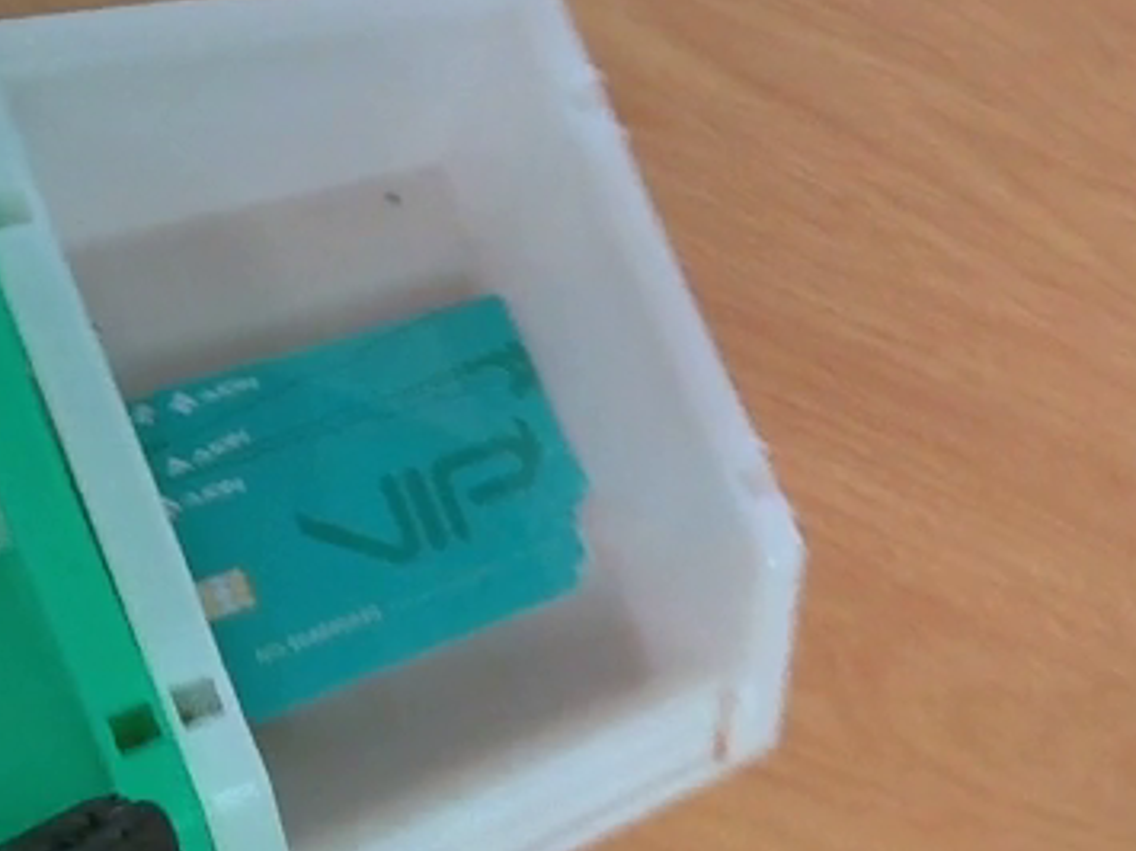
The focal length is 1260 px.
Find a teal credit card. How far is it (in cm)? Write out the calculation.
Position in the image: (372, 491)
Endpoints: (319, 347), (435, 649)
Size in pixels = sqrt((435 - 319)**2 + (649 - 347)**2) = 324 px
Physical size ~ 7.5 cm
Depth = focal length * physical size / size in pixels = 1260 * 7.5 / 324 = 29.2 cm
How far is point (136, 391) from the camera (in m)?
0.282
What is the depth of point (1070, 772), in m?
0.364
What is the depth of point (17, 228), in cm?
20.8
